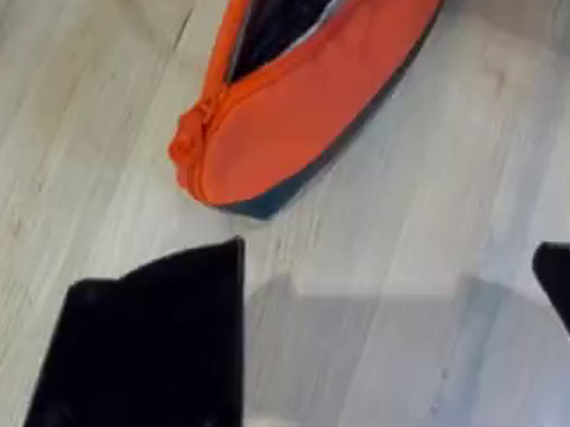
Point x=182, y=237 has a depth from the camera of 0.405 m.
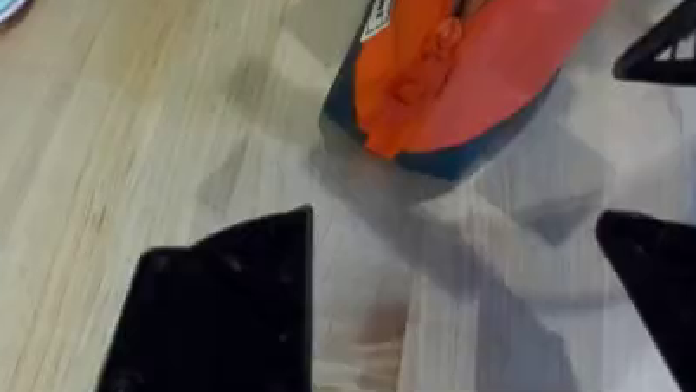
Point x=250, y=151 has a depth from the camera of 0.308 m.
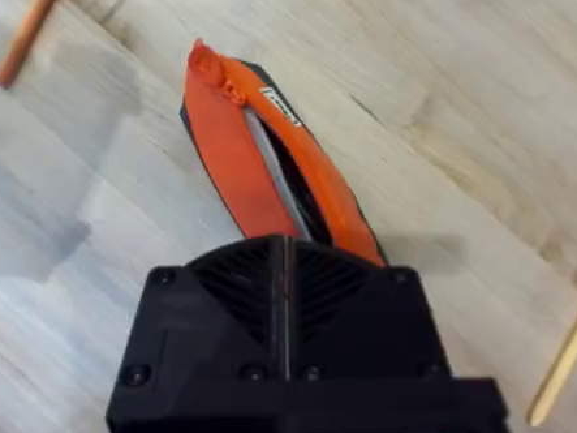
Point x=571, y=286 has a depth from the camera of 0.389 m.
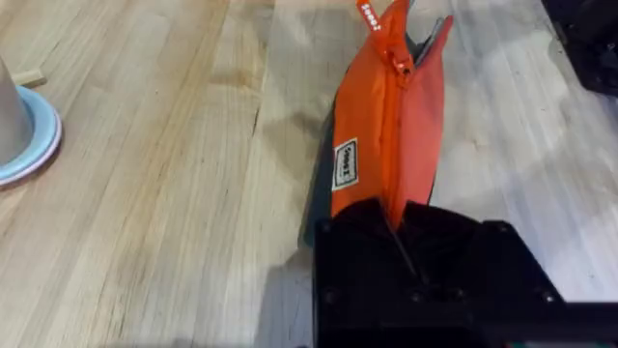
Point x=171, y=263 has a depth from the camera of 0.225 m.
